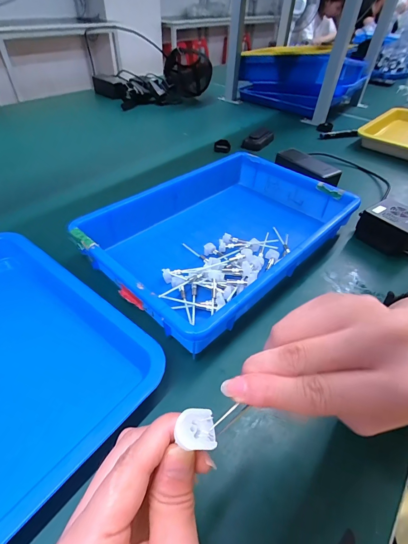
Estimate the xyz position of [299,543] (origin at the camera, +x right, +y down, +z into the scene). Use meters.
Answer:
(0.069, 0.196, 0.213)

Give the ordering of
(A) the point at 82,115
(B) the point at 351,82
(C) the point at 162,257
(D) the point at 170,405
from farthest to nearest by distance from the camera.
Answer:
(B) the point at 351,82 → (A) the point at 82,115 → (C) the point at 162,257 → (D) the point at 170,405

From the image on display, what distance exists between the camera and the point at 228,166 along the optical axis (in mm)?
535

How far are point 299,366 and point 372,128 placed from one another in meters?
1.000

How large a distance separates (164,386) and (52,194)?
1.385 feet

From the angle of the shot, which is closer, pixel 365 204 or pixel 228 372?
pixel 228 372

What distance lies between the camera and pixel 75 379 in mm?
288

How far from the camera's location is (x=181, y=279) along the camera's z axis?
1.220 feet

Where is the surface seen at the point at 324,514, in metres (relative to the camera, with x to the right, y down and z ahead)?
(0.091, 0.183, 0.223)

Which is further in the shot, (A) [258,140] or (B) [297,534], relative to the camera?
(A) [258,140]

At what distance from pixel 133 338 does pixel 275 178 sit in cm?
38.4

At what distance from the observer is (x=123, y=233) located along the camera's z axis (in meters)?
0.426

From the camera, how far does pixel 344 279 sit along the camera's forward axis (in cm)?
41.4

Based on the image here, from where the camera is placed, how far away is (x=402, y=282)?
41.8cm

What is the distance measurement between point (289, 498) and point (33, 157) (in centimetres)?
69.6

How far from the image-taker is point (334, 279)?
1.358 feet

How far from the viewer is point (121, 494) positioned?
120mm

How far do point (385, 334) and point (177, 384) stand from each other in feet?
0.703

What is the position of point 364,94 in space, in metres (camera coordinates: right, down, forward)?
(0.832, -0.919, 1.526)

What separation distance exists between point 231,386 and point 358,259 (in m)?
0.384

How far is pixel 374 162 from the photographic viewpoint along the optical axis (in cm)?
70.6

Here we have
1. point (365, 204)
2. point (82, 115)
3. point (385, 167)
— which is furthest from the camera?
point (82, 115)

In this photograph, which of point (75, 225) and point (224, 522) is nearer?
point (224, 522)
